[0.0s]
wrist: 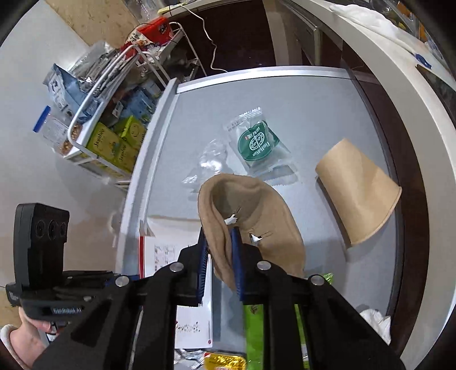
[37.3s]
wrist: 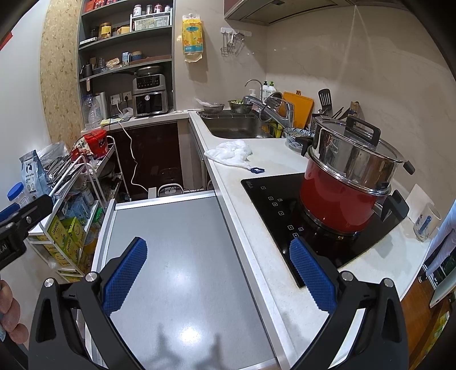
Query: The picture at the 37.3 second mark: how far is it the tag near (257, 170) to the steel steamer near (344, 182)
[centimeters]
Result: Roughly 27.1 centimetres
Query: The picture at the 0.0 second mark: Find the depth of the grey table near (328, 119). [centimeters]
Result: Roughly 19.4 centimetres
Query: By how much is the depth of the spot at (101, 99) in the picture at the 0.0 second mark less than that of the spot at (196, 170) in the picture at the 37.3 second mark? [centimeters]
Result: 110.7 centimetres
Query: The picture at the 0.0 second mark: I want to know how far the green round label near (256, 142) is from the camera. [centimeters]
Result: Roughly 18.0 centimetres
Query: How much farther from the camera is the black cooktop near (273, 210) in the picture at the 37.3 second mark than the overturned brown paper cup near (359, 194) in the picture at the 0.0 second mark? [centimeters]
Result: 22.9 centimetres
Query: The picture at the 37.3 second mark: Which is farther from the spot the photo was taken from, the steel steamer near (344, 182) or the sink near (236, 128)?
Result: The sink
